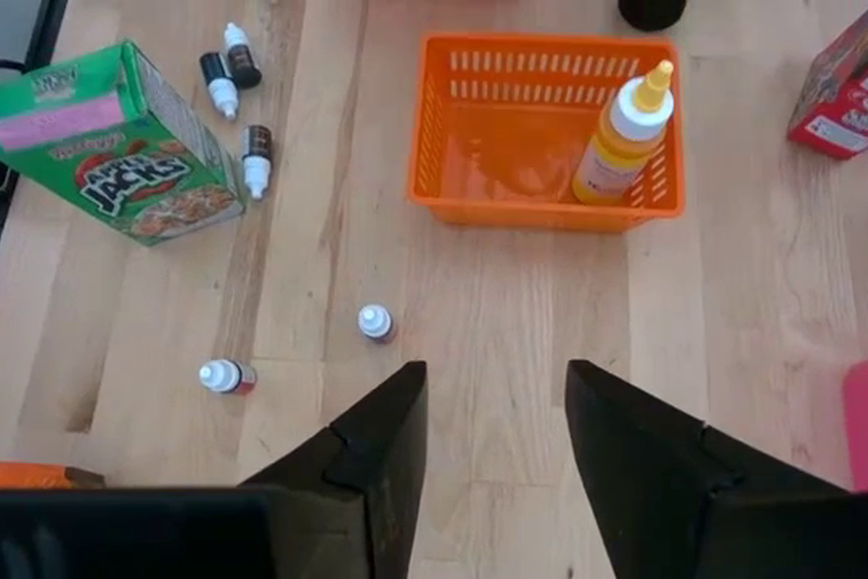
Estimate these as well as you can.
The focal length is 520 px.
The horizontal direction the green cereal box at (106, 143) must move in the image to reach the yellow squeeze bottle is right.
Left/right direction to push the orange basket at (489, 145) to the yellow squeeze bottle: right.
